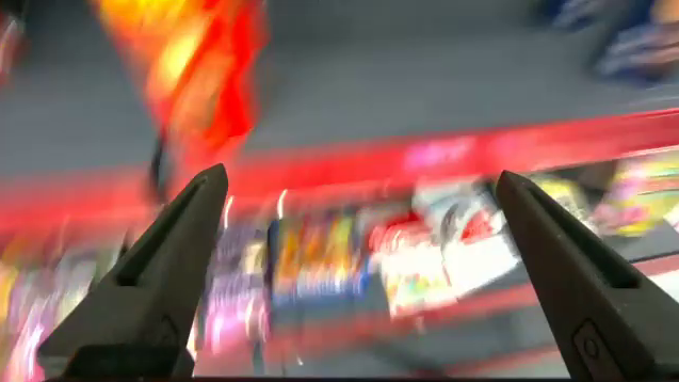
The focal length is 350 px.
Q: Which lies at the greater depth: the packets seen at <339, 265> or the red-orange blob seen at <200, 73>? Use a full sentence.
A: For the packets seen at <339, 265> versus the red-orange blob seen at <200, 73>, the deeper object is the packets.
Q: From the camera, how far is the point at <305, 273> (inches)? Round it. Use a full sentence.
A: The point at <305, 273> lies at roughly 24 in from the camera.
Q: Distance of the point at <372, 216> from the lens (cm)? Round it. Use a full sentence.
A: The point at <372, 216> appears at a camera distance of 69 cm.
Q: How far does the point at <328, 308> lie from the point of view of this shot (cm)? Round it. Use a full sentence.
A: The z-distance from the camera to the point at <328, 308> is 59 cm.
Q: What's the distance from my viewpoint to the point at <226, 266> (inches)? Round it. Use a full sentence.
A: The point at <226, 266> is at a depth of 25 in.
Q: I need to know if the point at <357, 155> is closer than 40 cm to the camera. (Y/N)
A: Y
